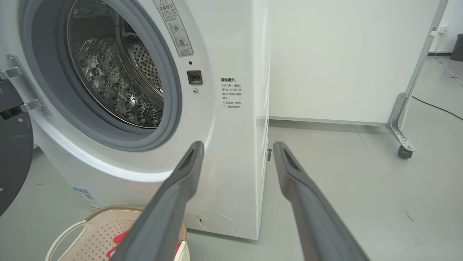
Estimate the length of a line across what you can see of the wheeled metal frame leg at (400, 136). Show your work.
Real span ~ 24.0 cm
Endpoints: (395, 101), (403, 157)
Span in the image = sqrt((403 - 395)**2 + (157 - 101)**2) = 57 px
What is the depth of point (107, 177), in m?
0.441
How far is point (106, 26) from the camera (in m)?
0.538
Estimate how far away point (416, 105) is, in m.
1.067
